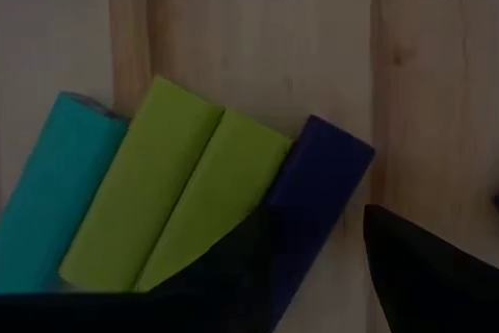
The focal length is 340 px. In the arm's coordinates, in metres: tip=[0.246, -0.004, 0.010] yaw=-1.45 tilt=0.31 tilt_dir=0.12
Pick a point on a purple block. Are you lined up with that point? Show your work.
Purple block: pixel (312, 183)
Going straight down, the gripper lands at: (320, 220)
Error right in the picture ≈ -0.004 m
Error up in the picture ≈ 0.013 m
Picture right, in the arm's axes = (cos(yaw), sin(yaw)) = (cos(-1.45), sin(-1.45)) = (0.121, -0.993)
Picture up, in the arm's axes = (-sin(yaw), cos(yaw)) = (0.993, 0.121)
Move = error right × picture right + error up × picture up = -0.004 × (0.121, -0.993) + 0.013 × (0.993, 0.121) = (0.012, 0.006) m
Goal = tip + move = (0.246, -0.004) + (0.012, 0.006) = (0.258, 0.002) m
Length of the move = √(0.012² + 0.006²) = 0.013 m
Lined up (within 0.02 m)? 0.013 < 0.02, so yes
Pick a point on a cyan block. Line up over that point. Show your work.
Cyan block: pixel (38, 200)
Going straight down, the gripper lands at: (320, 220)
Error right in the picture ≈ -0.092 m
Error up in the picture ≈ 0.006 m
Picture right, in the arm's axes = (cos(yaw), sin(yaw)) = (cos(-1.45), sin(-1.45)) = (0.121, -0.993)
Picture up, in the arm's axes = (-sin(yaw), cos(yaw)) = (0.993, 0.121)
Move = error right × picture right + error up × picture up = -0.092 × (0.121, -0.993) + 0.006 × (0.993, 0.121) = (-0.005, 0.092) m
Goal = tip + move = (0.246, -0.004) + (-0.005, 0.092) = (0.241, 0.088) m
Length of the move = √((-0.005)² + 0.092²) = 0.092 m
Lined up already (within 0.02 m)? 0.092 ≥ 0.02, so no
